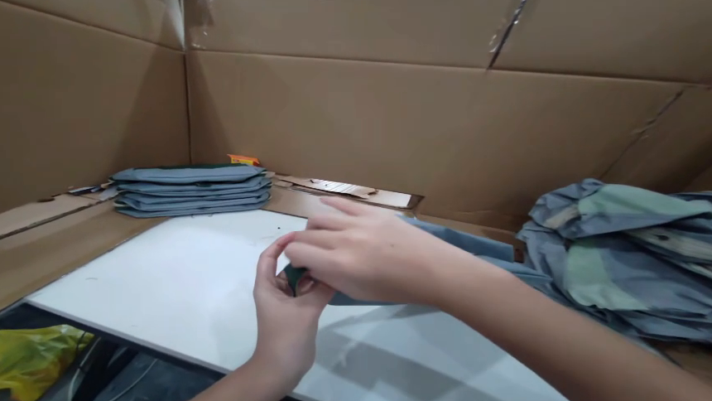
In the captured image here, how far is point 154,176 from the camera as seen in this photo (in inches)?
17.35

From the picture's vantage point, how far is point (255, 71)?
617mm

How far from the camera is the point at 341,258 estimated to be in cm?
16.2

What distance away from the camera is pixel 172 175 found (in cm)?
46.3

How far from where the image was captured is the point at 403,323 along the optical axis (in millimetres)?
371

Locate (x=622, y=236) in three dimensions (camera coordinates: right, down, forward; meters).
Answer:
(0.437, 0.083, 0.568)

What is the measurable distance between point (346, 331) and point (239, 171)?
0.457 meters

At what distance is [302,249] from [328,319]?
0.243 meters

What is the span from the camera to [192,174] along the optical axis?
48.9 centimetres

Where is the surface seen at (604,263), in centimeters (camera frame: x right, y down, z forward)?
(39.3, 13.8, 54.0)

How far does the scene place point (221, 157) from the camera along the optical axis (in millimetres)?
765

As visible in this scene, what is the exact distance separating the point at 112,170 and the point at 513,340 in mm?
733

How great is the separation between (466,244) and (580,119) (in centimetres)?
49.7

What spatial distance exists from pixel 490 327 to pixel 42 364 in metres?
1.112

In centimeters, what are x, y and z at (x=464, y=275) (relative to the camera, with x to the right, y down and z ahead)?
(6.1, 5.9, 17.5)

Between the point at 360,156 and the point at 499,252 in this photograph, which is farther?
the point at 360,156

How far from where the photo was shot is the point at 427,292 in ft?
0.556

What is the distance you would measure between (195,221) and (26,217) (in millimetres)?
306

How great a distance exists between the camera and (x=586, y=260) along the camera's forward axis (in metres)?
0.545
